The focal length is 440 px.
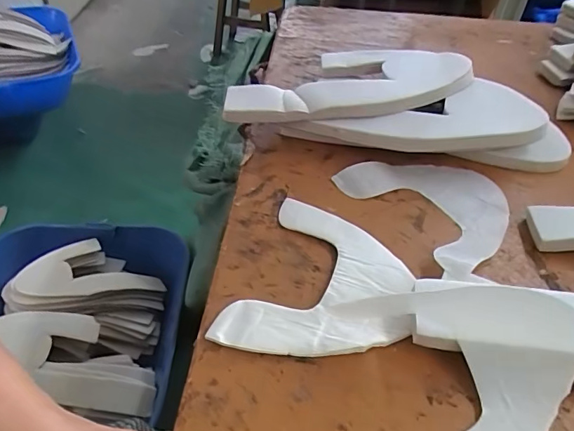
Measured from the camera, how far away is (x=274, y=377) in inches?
14.17

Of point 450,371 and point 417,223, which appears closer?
point 450,371

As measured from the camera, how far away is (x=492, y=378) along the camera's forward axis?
0.345 meters

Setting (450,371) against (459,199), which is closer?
(450,371)

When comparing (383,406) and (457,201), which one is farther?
(457,201)

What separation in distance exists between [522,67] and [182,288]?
0.864m

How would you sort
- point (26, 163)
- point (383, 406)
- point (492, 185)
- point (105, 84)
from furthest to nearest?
point (105, 84)
point (26, 163)
point (492, 185)
point (383, 406)

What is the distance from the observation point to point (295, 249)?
45.7cm

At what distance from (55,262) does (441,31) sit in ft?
3.322

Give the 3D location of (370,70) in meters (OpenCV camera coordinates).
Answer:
(0.122, -0.210, 0.639)

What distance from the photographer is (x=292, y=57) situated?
75.7cm

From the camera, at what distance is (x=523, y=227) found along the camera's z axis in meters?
0.488

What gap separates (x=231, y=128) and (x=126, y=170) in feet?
3.380

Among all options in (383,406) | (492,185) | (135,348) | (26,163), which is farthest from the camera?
(26,163)

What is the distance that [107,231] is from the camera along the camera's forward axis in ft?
3.812

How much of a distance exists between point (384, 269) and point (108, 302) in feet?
2.652

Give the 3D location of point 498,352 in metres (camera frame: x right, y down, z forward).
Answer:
(0.166, 0.108, 0.346)

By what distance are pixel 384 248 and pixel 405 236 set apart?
0.032 m

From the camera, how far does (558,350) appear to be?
1.115 ft

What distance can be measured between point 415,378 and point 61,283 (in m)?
0.929

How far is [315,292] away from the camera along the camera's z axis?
417mm

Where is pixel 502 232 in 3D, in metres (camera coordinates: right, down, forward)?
(0.234, 0.019, 0.479)

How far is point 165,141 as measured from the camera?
1.648m
